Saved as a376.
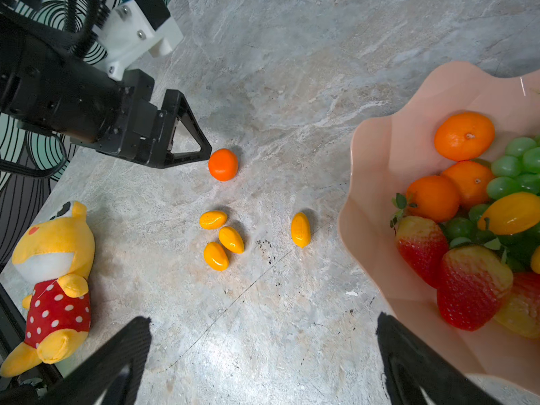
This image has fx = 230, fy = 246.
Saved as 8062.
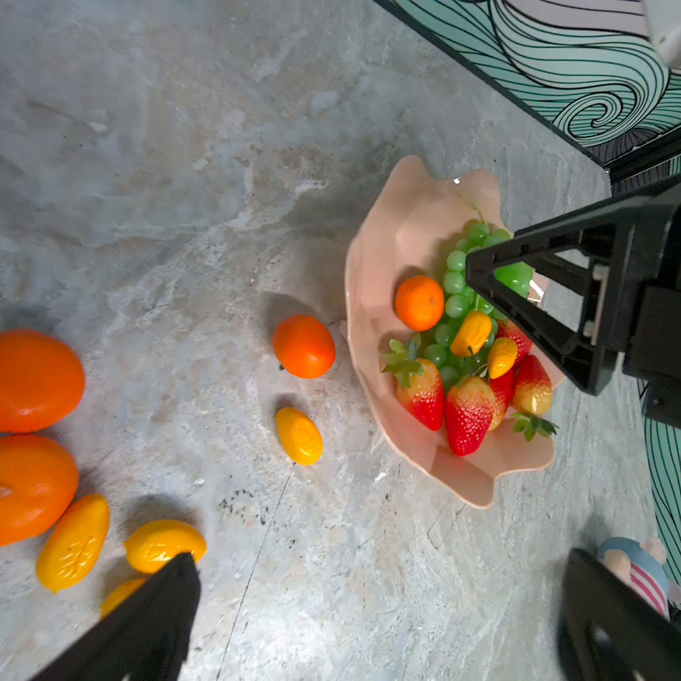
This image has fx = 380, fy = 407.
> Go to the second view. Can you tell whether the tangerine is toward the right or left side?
left
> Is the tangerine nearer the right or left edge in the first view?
right
